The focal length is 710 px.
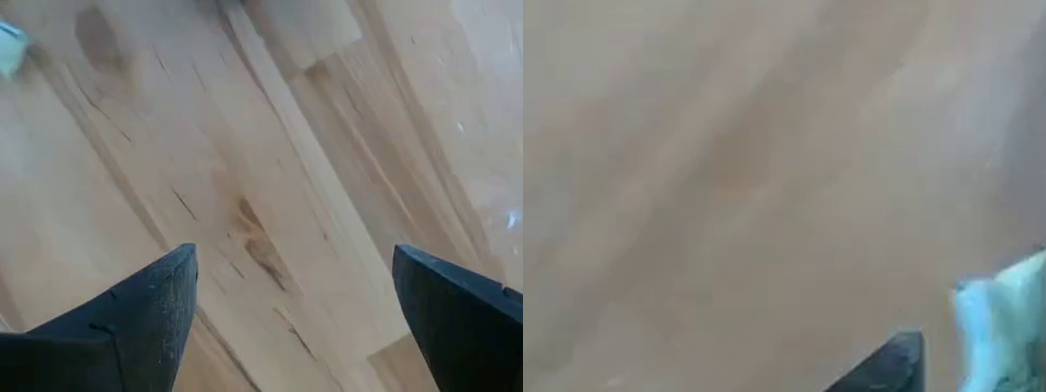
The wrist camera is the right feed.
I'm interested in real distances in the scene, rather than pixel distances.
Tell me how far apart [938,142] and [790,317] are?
3.8 centimetres

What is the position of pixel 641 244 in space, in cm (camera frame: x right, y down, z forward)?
(-2.0, 0.8, 11.3)

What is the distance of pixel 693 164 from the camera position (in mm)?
114

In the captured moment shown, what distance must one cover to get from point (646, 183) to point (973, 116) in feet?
0.17

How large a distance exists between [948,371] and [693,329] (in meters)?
0.04

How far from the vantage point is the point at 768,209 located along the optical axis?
114 mm

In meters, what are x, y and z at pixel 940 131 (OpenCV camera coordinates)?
(0.026, -0.011, 0.117)

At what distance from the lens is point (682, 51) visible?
4.50 inches

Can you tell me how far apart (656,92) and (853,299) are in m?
0.04

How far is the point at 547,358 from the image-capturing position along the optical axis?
11.1 cm

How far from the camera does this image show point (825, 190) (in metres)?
0.12

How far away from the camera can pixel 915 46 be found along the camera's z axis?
118mm

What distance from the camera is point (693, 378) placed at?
11.2 cm

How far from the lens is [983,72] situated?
4.66 inches

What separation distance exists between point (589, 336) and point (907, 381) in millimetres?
50

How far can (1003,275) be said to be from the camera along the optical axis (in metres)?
0.11

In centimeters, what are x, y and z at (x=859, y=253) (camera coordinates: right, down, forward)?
(1.2, 0.9, 11.5)

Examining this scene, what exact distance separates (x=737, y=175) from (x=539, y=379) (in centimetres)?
4.1
